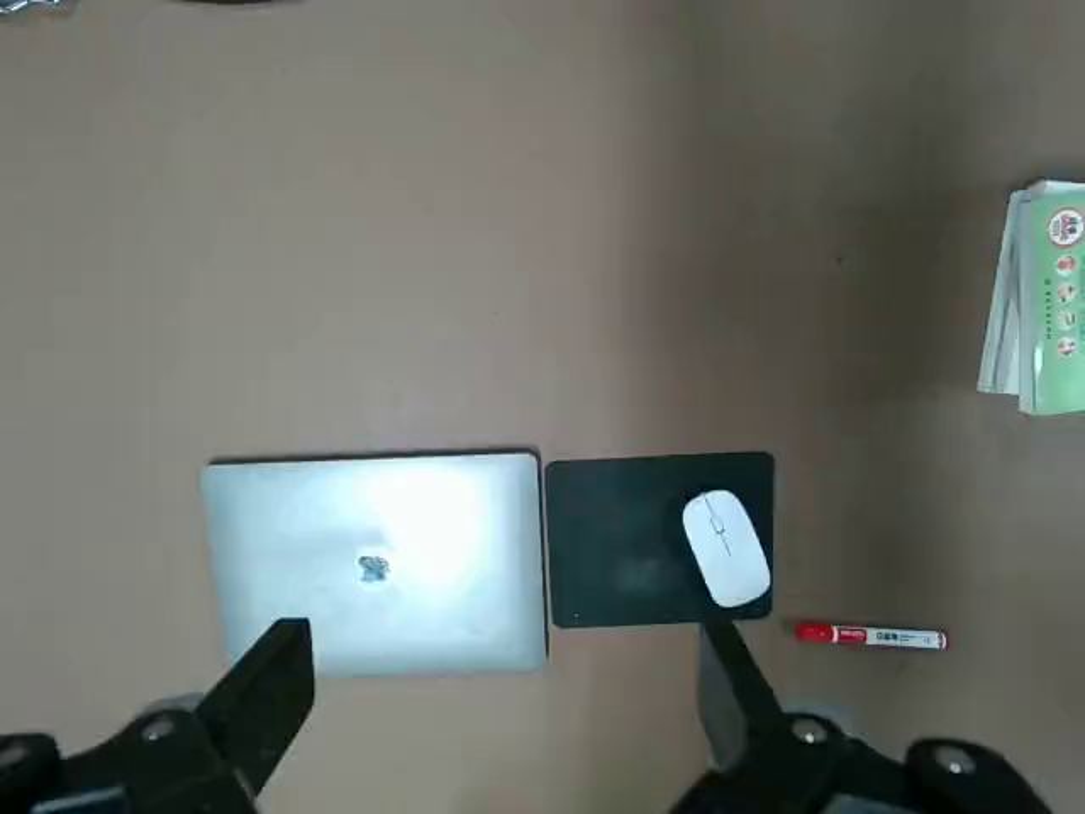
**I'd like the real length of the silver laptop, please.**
approximately 0.304 metres

